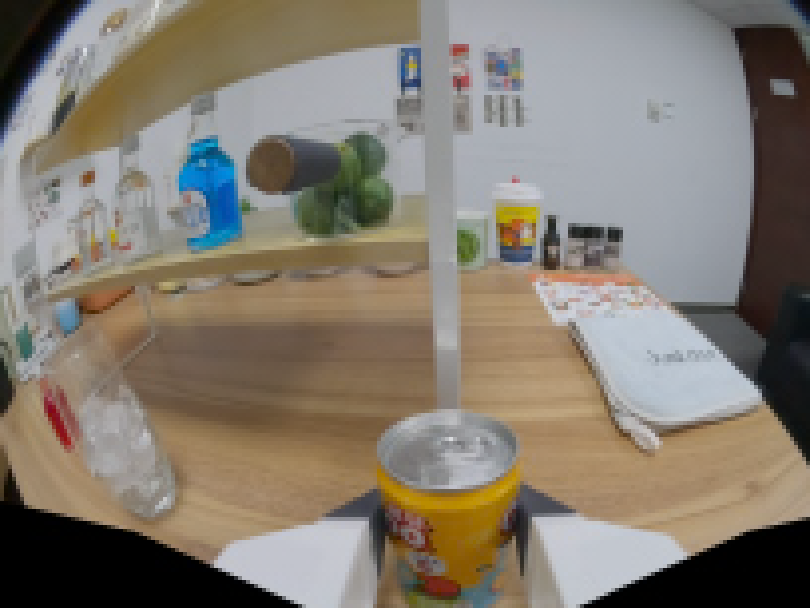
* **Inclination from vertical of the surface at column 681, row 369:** 88 degrees
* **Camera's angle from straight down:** 66 degrees
